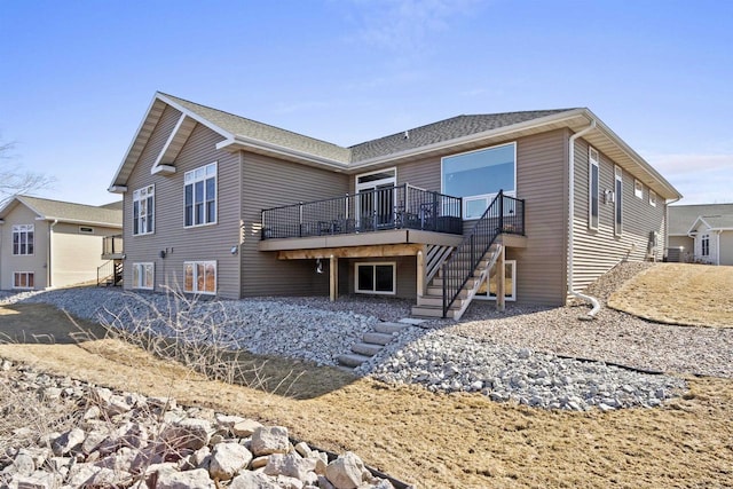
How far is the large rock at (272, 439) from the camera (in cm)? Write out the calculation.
Endpoints: (249, 441), (290, 442)
True size ≈ 34.4 cm
Apparent size = √((290 − 249)² + (442 − 441)²) = 41 px
Focal length ≈ 420 px
Depth = focal length × true size / apparent size = 420 × 34.4 / 41 = 352.4 cm
